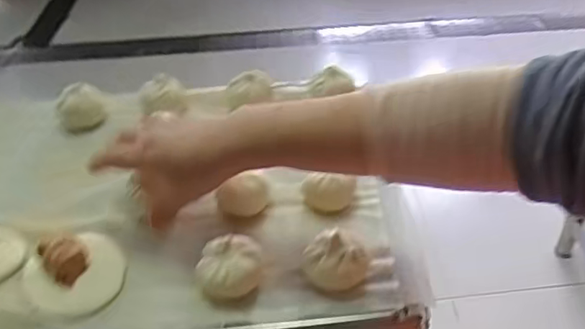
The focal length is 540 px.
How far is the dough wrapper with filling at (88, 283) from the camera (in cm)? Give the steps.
Opposite edges: (21, 274), (125, 274)
Actual size ~ 9.2 cm
Apparent size = 125 - 21 = 104 px
Distance = focal length * actual size / apparent size = 540 * 9.2 / 104 = 47.8 cm
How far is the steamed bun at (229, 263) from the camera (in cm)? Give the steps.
Opposite edges: (195, 267), (263, 267)
Actual size ~ 5.9 cm
Apparent size = 263 - 195 = 68 px
Distance = focal length * actual size / apparent size = 540 * 5.9 / 68 = 46.9 cm
